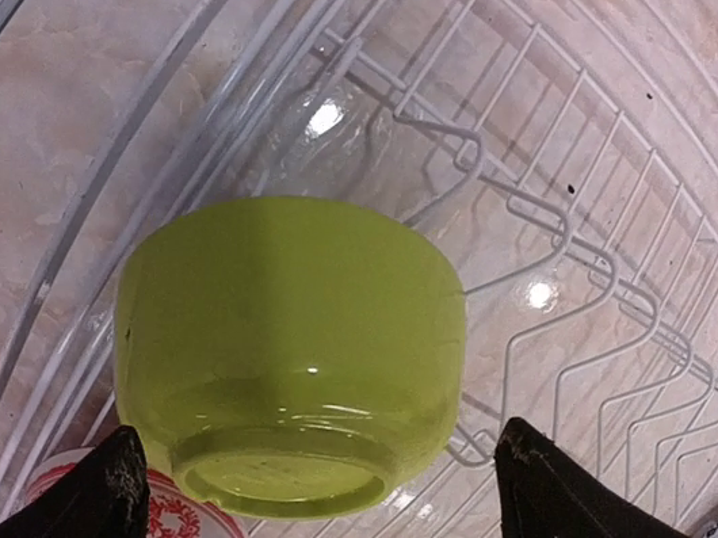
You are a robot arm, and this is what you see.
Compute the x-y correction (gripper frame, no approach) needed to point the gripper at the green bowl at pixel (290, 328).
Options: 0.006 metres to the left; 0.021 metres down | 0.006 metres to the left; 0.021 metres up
0.006 metres to the left; 0.021 metres up
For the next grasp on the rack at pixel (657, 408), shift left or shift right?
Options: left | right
right
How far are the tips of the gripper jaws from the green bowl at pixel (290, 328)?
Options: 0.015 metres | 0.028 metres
0.028 metres
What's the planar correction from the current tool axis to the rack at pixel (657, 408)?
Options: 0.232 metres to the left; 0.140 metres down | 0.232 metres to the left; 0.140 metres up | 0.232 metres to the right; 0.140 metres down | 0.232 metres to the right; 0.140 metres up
0.232 metres to the right; 0.140 metres down
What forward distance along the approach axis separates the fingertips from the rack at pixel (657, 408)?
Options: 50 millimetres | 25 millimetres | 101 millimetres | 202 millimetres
101 millimetres
